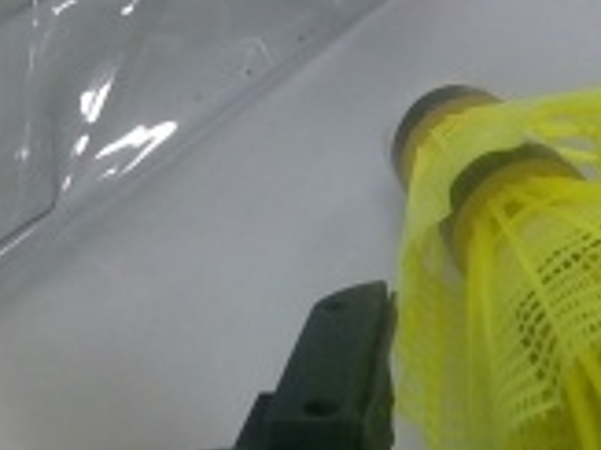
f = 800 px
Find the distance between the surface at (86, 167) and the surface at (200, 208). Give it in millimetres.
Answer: About 42 millimetres
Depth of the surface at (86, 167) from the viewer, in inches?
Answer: About 8.8 inches
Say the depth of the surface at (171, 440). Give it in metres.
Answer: About 0.156 metres
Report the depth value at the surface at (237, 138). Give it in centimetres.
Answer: About 21.2 centimetres
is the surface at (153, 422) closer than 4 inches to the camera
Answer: Nope
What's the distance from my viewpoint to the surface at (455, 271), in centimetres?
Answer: About 13.3 centimetres
